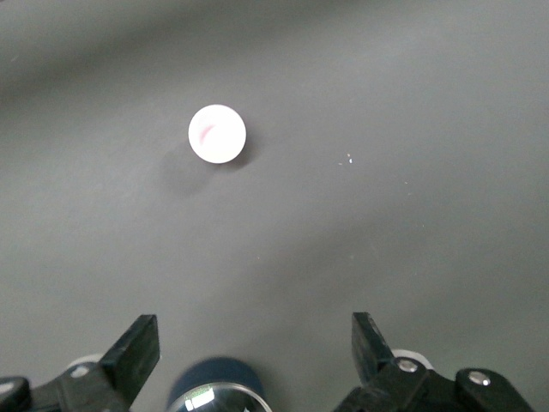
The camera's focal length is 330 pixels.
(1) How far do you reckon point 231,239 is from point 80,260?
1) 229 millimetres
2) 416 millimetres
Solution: 1
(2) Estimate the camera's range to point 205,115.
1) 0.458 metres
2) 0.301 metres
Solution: 1
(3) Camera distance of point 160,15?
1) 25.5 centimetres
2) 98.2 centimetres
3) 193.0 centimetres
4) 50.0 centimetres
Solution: 4
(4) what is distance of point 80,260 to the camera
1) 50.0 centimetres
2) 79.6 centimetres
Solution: 1
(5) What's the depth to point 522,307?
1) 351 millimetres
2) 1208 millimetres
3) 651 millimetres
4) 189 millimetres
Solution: 3
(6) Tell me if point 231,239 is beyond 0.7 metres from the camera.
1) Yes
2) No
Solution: 2
